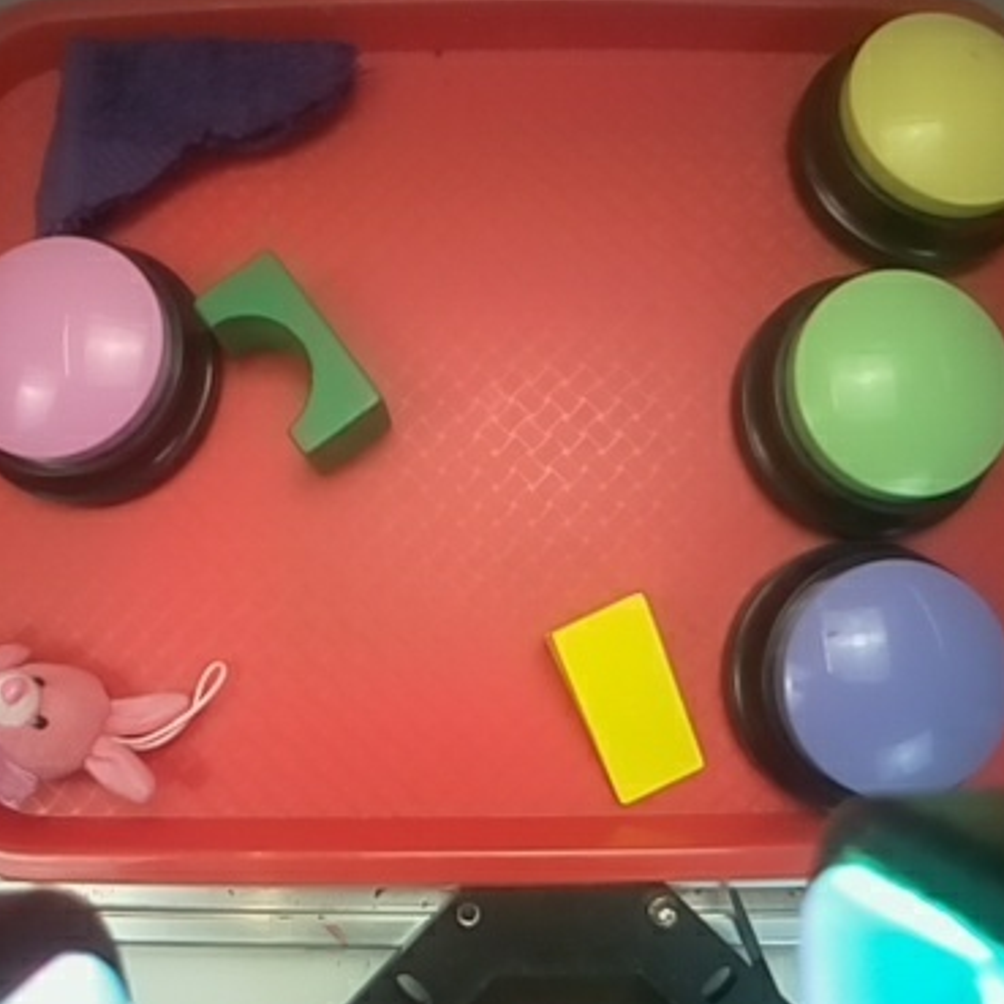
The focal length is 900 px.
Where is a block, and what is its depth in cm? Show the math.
Location: (314, 352)
Edges: (232, 276), (358, 446)
Size in the image = √((358 - 232)² + (446 - 276)²) = 212 px
Real size ≈ 6.6 cm
Depth = focal length × real size / size in the image = 900 × 6.6 / 212 = 28.0 cm
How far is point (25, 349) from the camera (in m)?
0.265
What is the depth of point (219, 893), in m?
0.288
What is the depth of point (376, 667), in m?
0.294
